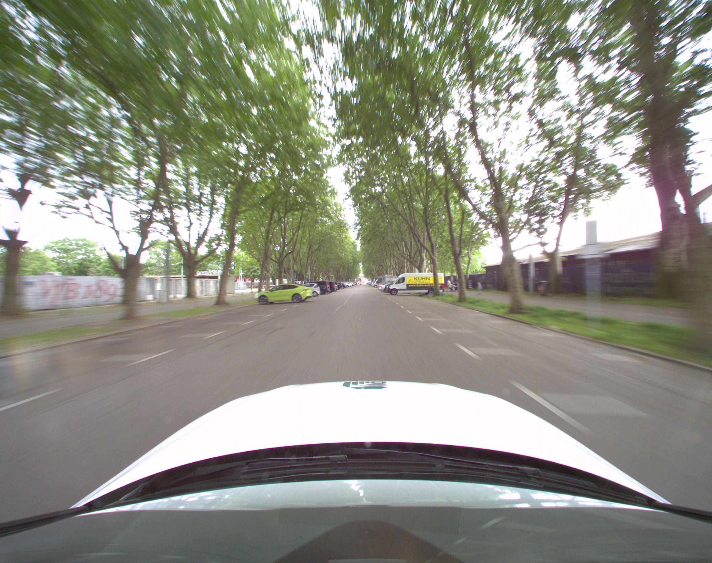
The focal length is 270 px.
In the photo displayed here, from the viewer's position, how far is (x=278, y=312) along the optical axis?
1467 cm

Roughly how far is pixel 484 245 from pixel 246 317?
41.6m

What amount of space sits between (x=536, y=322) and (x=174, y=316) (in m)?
17.6

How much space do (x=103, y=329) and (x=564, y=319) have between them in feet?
59.1

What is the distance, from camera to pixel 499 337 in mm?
7528

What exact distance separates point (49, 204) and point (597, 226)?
1254 inches

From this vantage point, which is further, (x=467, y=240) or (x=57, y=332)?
(x=467, y=240)

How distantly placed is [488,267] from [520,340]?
40.6 meters

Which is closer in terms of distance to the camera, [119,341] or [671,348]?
[671,348]

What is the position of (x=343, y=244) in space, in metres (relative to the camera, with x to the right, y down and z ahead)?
(-4.43, -9.09, 68.67)

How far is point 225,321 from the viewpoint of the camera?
38.8 ft

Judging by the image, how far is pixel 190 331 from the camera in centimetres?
932

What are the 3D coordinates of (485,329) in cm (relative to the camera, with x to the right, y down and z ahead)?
(410, 161, 876)

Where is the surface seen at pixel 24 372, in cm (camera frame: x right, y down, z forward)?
(-660, 179, 523)

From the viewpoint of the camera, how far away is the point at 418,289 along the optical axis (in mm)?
31016

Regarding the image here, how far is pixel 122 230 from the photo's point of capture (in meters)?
21.4

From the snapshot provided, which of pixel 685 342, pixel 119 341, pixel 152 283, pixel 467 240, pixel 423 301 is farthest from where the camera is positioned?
pixel 152 283

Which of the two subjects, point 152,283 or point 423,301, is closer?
point 423,301

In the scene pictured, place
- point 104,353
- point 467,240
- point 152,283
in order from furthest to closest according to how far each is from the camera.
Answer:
point 152,283, point 467,240, point 104,353

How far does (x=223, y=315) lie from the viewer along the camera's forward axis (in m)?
14.5

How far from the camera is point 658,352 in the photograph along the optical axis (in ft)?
19.9

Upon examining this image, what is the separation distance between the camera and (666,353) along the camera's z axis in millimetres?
5928

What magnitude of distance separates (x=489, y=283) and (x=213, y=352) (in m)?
33.2
